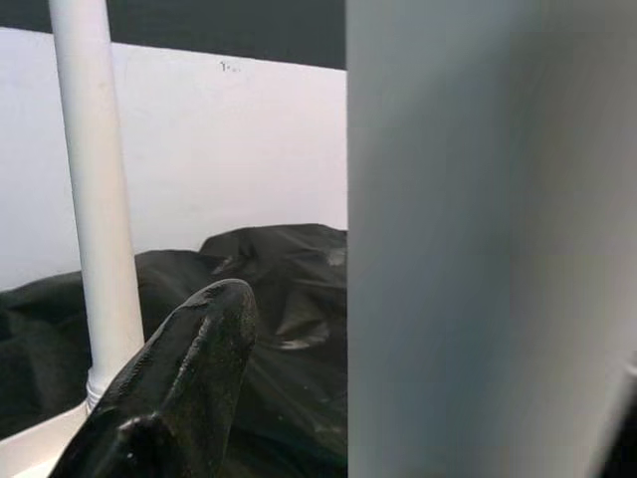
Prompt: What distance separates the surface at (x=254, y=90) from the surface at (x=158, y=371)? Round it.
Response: The distance is about 63 cm.

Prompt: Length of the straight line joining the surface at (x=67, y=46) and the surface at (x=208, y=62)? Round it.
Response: Estimated: 37 cm.

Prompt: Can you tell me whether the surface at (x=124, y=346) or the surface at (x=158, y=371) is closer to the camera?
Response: the surface at (x=158, y=371)

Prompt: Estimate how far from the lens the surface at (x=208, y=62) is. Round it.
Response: Maybe 57 cm.

